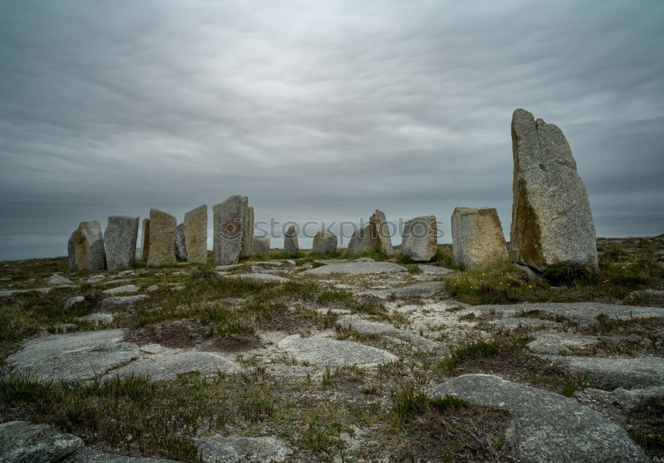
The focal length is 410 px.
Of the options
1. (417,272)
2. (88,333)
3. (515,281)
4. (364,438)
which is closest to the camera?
(364,438)

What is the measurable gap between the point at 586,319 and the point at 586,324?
0.20m

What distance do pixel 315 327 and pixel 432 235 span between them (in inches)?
535

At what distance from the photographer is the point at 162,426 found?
3.69m

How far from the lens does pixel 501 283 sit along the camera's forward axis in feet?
32.6

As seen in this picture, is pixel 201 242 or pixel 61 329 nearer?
pixel 61 329

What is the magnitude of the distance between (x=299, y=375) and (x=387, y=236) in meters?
19.9

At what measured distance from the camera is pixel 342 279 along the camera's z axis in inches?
569

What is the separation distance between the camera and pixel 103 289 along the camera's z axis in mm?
13453

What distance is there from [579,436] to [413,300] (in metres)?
6.82

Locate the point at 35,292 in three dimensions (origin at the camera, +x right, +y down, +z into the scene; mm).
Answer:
(-9330, 1922, 12789)

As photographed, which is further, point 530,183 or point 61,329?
point 530,183

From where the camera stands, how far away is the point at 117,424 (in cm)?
365

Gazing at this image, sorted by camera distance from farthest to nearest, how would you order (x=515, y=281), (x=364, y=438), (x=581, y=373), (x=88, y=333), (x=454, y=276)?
(x=454, y=276), (x=515, y=281), (x=88, y=333), (x=581, y=373), (x=364, y=438)

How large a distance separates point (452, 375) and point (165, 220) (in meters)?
21.9

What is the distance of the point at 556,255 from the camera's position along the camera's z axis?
10016 mm

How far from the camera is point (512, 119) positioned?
11859mm

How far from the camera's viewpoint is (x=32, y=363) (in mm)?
5961

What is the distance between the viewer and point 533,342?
5914mm

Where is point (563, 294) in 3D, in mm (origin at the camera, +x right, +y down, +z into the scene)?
(5067, 1381, 8898)

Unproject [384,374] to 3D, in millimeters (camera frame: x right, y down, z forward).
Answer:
(665, 1831, 5188)

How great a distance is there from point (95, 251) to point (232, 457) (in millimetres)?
23830

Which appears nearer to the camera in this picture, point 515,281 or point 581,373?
point 581,373
